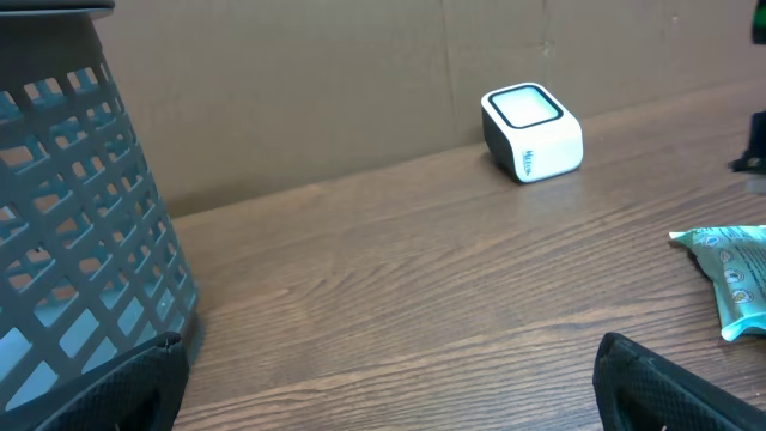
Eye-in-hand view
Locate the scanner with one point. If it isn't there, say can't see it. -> (533, 133)
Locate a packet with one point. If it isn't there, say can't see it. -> (736, 275)
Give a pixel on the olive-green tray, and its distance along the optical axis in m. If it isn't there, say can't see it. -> can't see it
